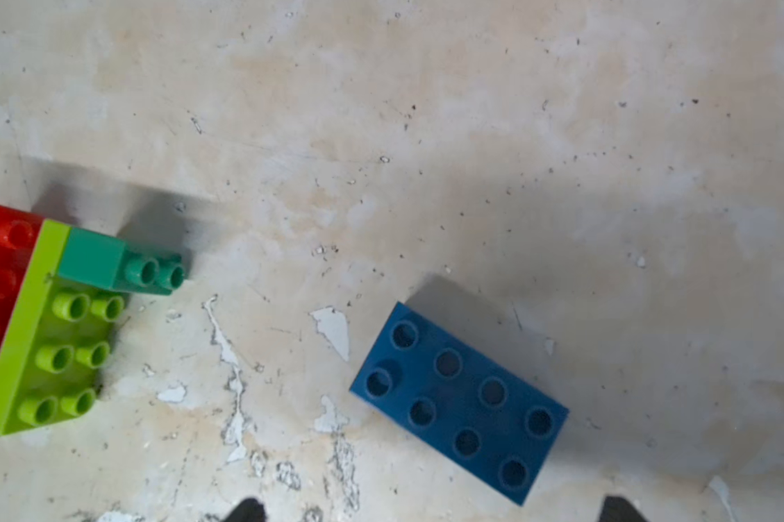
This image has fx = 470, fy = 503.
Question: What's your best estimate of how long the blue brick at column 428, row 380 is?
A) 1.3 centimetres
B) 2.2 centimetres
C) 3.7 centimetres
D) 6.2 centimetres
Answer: D)

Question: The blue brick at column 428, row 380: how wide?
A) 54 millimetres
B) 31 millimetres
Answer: B)

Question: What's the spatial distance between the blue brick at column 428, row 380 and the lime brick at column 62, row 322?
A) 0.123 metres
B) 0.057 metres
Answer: A)

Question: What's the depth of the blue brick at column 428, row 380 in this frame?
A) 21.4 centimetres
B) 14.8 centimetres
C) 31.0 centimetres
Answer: B)

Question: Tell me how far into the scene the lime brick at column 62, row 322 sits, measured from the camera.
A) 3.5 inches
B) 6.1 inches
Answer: B)

